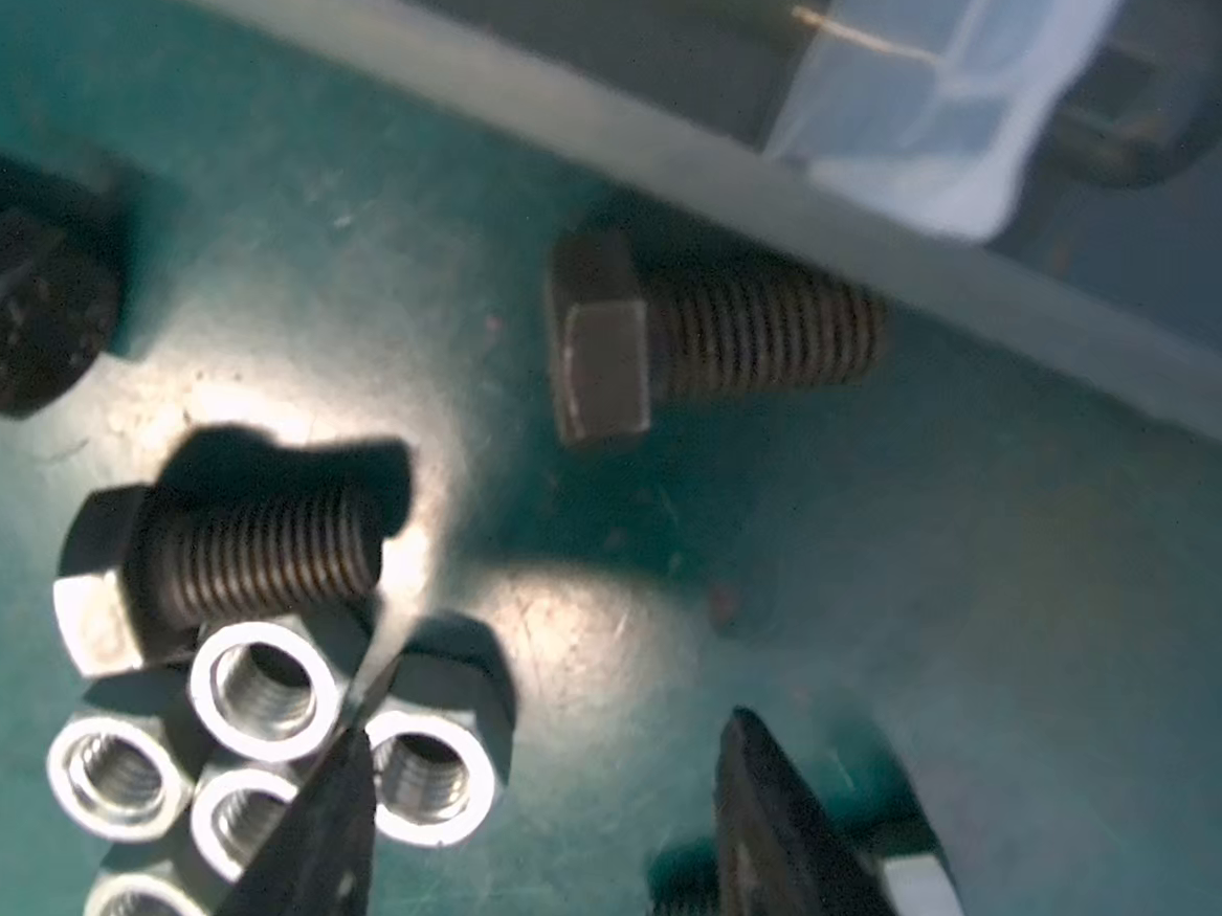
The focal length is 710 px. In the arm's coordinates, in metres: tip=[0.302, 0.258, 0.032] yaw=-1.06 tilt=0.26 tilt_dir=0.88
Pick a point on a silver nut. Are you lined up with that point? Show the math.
Silver nut: at (438, 730)
Spot straight below the gripper: (556, 694)
Error right in the picture ≈ -0.018 m
Error up in the picture ≈ 0.001 m
Picture right, in the arm's axes = (cos(yaw), sin(yaw)) = (cos(-1.06), sin(-1.06)) = (0.489, -0.872)
Picture up, in the arm's axes = (-sin(yaw), cos(yaw)) = (0.872, 0.489)
Move = error right × picture right + error up × picture up = -0.018 × (0.489, -0.872) + 0.001 × (0.872, 0.489) = (-0.008, 0.016) m
New position = tip + move = (0.302, 0.258) + (-0.008, 0.016) = (0.294, 0.274) m
Length of the move = √((-0.008)² + 0.016²) = 0.018 m
Lined up (within 0.02 m)? 0.018 < 0.02, so yes
